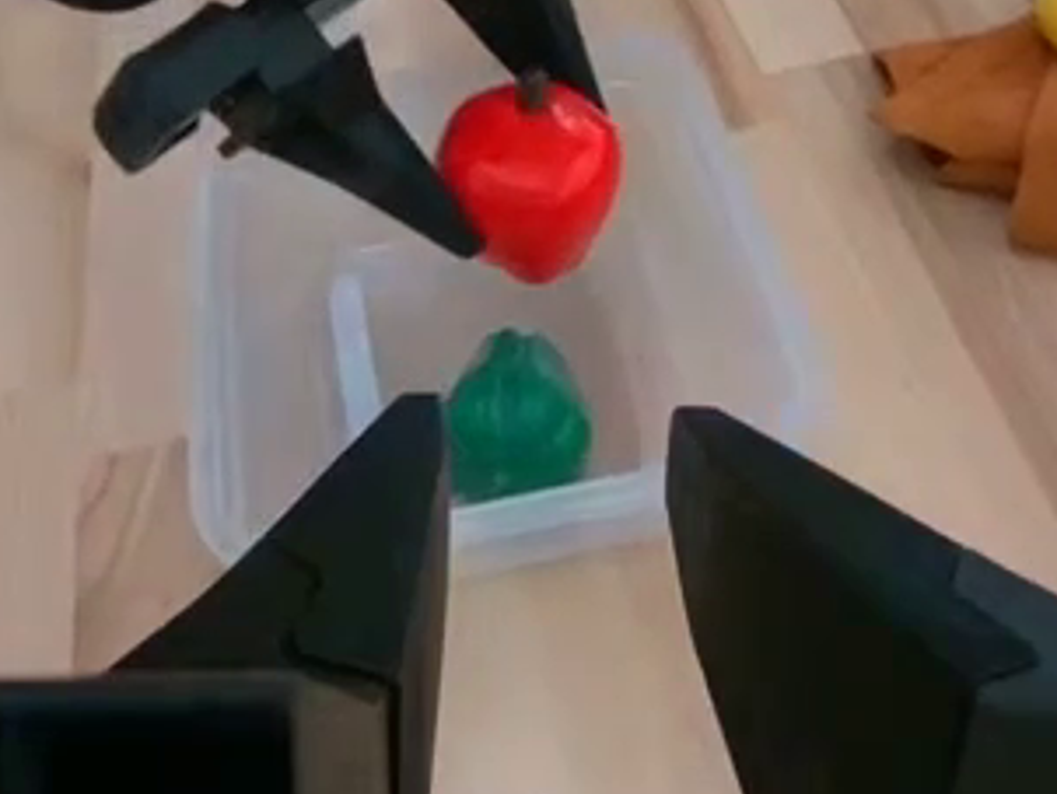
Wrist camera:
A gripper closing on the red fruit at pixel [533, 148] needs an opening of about 4.8 centimeters.
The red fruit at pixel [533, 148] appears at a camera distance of 32.4 centimeters.
